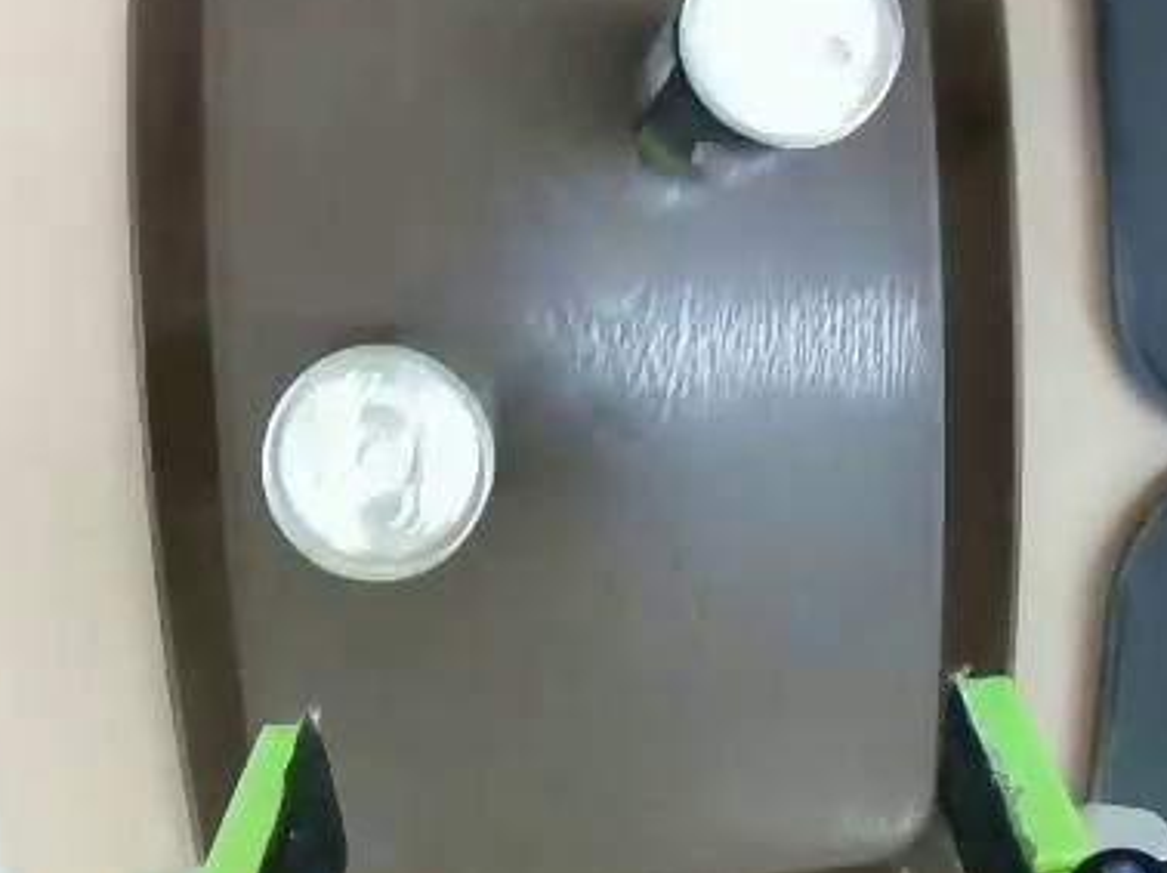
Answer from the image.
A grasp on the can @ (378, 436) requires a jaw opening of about 5 cm.
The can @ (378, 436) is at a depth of 25 cm.
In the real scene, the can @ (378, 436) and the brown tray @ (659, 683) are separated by 18 cm, point to point.
